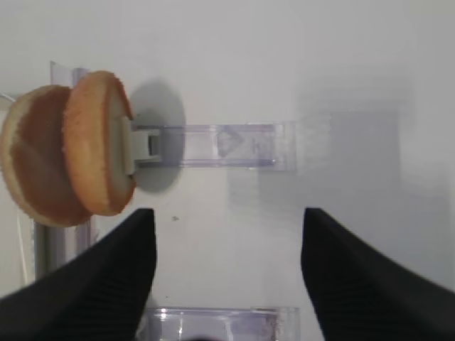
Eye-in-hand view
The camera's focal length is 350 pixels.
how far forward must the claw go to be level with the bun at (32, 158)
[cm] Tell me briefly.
Around 7.9 centimeters forward.
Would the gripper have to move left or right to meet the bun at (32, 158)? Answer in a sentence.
Pretty sure it's left.
